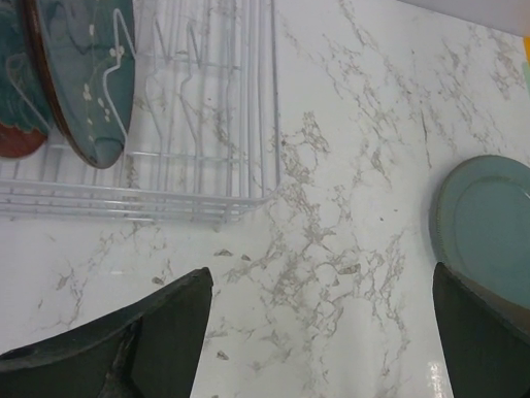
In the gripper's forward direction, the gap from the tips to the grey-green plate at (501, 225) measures 23.4 cm.
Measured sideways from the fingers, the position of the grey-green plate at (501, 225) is 21.7 cm to the right.
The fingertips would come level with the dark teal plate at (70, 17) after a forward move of 18.5 cm.
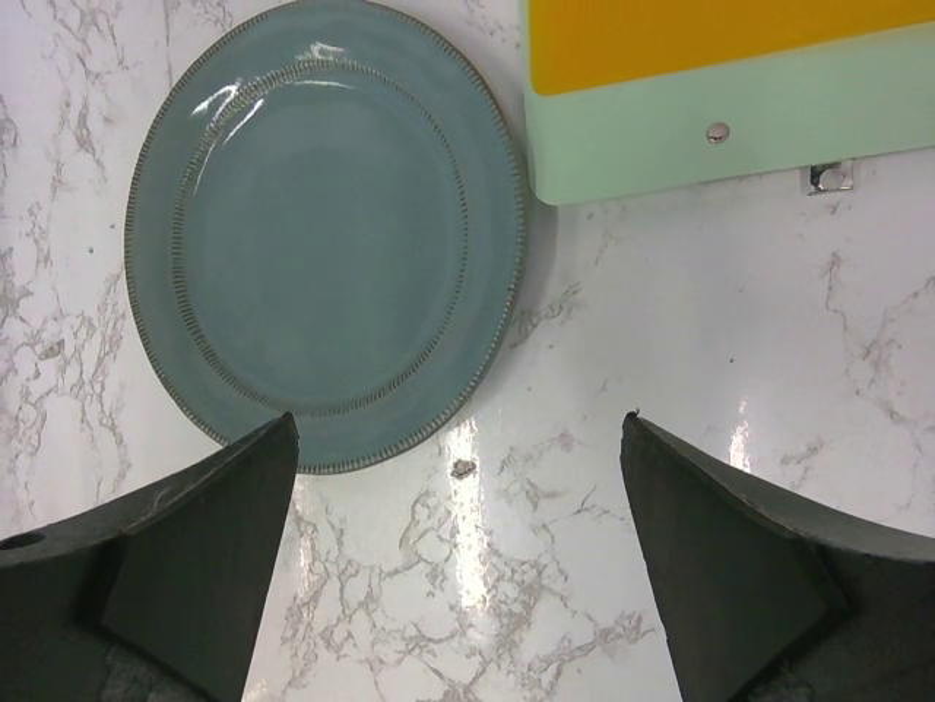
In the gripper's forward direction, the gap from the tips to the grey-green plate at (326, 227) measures 14.6 cm.
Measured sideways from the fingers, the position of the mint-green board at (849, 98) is 13.9 cm to the right.
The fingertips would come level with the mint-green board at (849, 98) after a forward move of 11.6 cm.
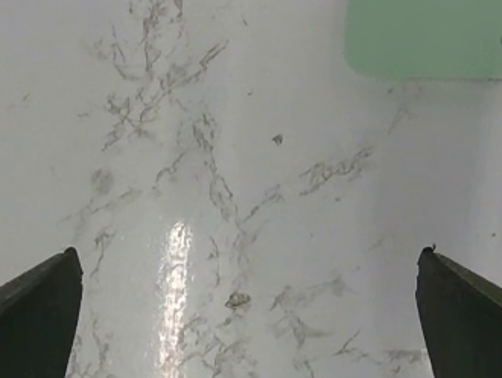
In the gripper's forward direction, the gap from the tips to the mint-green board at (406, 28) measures 15.1 cm.
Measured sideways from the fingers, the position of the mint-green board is 7.3 cm to the right.
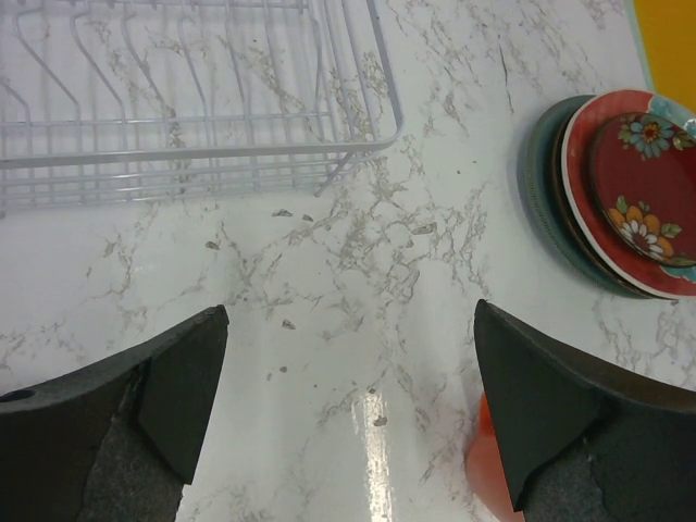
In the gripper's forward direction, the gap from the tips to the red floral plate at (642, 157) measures 26.7 cm.
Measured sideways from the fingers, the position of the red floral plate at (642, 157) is 28.9 cm to the right.
